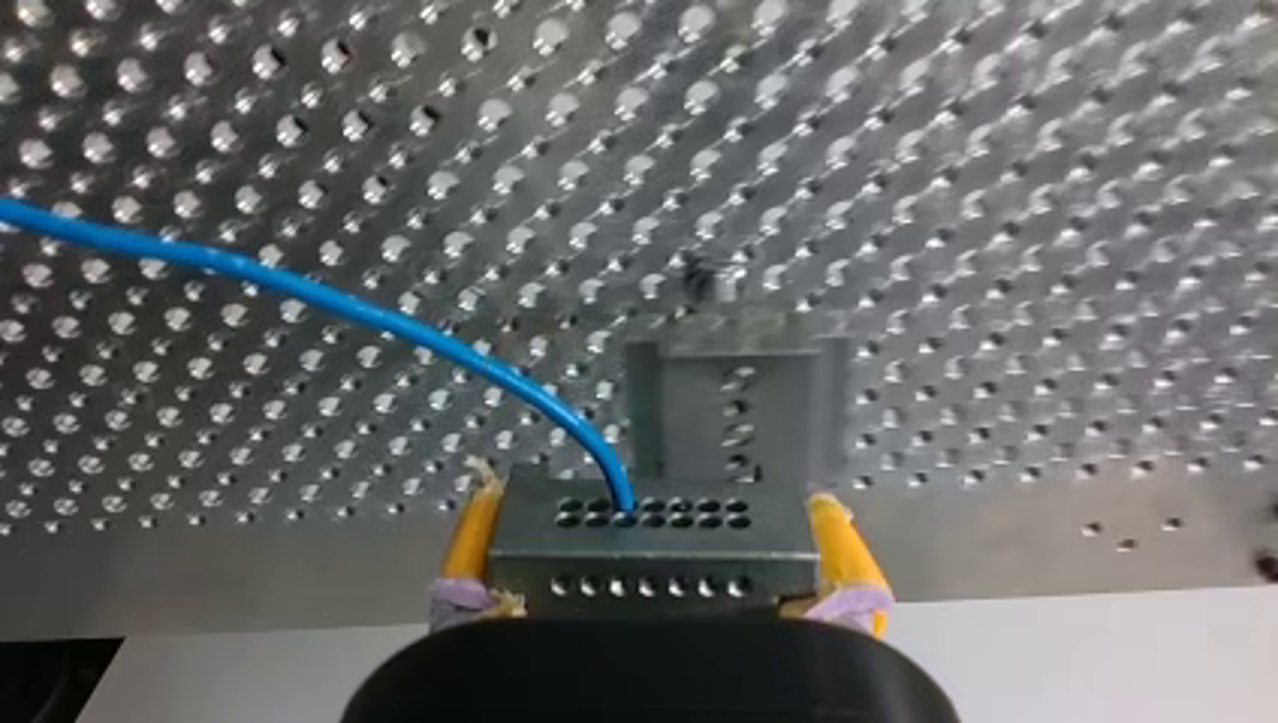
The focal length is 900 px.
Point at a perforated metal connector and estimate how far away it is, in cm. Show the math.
Pixel: (706, 552)
Edge pixels: (497, 537), (815, 560)
Span in the image = sqrt((815 - 497)^2 + (560 - 537)^2) = 319 px
Real span ≈ 4.0 cm
Distance = focal length * real span / span in the image = 900 * 4.0 / 319 = 11.3 cm
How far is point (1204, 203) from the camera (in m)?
0.272
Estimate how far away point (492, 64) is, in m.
0.255
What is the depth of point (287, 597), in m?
0.386
